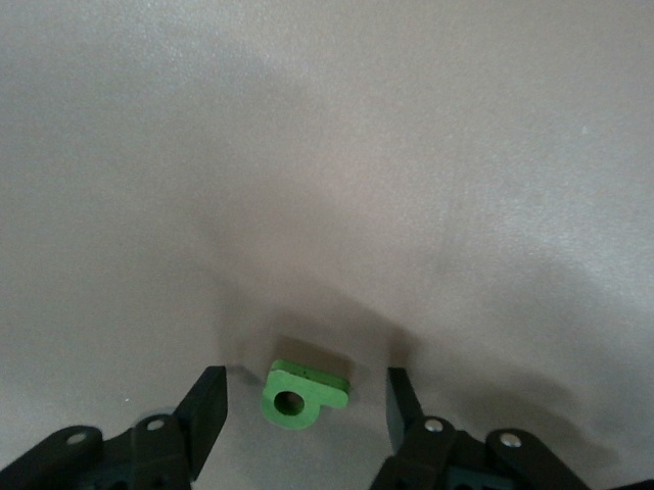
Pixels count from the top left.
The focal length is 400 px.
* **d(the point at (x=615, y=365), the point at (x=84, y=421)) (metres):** 0.217
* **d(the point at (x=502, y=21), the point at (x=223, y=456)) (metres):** 0.196
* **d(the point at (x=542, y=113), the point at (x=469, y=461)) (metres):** 0.112
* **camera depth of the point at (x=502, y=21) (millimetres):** 128
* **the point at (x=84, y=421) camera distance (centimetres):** 16.7
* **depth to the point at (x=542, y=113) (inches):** 5.2
